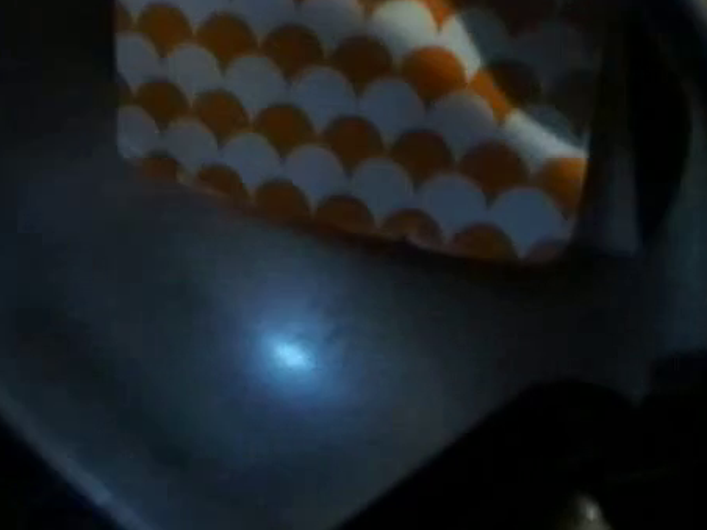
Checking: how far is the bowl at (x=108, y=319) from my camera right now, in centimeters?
Depth: 23.2 cm.
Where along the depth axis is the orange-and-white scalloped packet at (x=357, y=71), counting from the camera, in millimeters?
It's 174 mm away.
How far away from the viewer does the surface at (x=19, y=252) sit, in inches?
Close to 9.2 in.
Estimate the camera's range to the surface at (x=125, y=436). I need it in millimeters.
236 mm or so.
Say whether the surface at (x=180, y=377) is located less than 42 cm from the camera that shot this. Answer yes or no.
Yes
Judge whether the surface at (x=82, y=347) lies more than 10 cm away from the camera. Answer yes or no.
Yes
